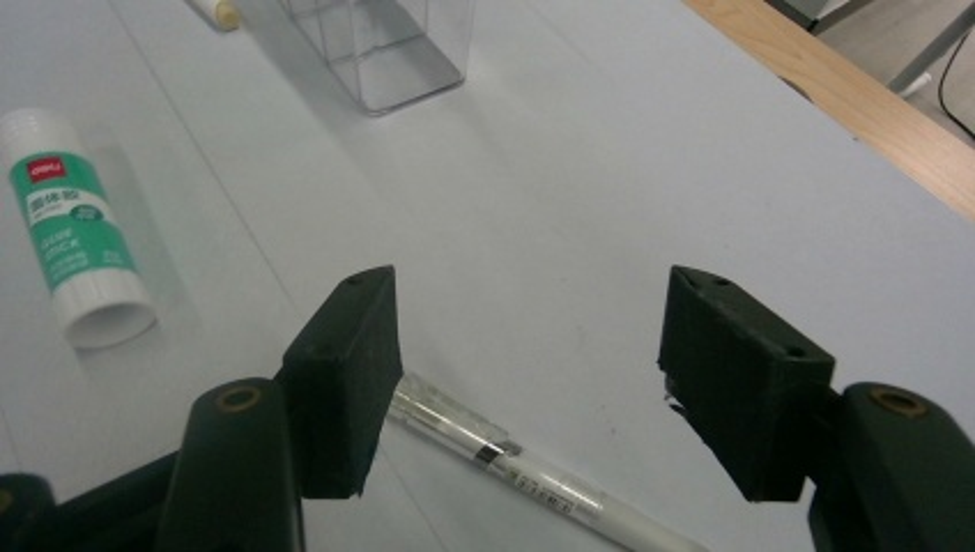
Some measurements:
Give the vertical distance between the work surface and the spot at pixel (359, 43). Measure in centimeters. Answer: around 4.0cm
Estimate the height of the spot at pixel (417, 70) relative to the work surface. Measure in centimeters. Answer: around 2.0cm
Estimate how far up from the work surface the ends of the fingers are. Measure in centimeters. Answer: around 8.0cm
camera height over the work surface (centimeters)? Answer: around 17.9cm
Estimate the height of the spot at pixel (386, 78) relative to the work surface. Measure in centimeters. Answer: around 2.0cm
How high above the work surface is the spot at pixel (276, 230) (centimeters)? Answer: around 0.0cm
